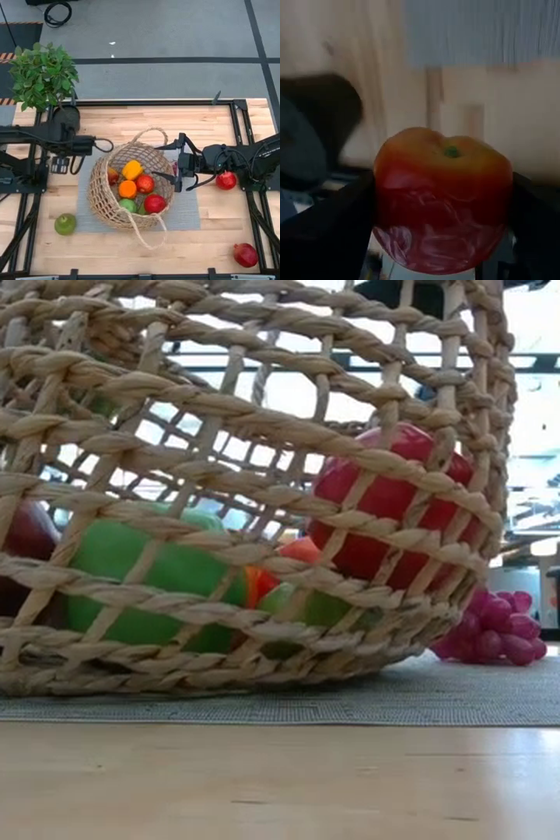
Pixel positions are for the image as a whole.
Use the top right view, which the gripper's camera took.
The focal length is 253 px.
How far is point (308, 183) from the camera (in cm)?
23.9
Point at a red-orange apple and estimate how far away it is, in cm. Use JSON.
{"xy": [442, 194], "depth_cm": 8.2}
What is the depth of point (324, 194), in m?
0.358
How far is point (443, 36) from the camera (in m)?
0.225
